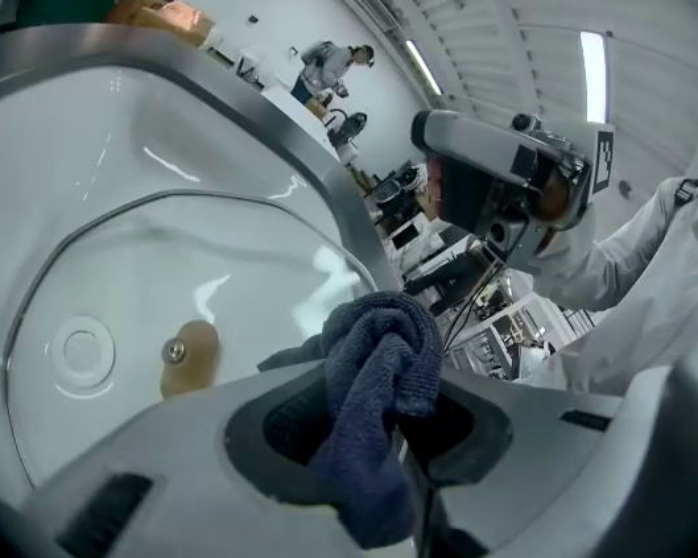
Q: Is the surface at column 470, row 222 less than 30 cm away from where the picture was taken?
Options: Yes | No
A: Yes
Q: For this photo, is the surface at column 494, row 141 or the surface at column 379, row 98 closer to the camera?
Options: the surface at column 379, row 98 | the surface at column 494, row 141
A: the surface at column 494, row 141
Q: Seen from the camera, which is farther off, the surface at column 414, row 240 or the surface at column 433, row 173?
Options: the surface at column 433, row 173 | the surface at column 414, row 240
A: the surface at column 414, row 240
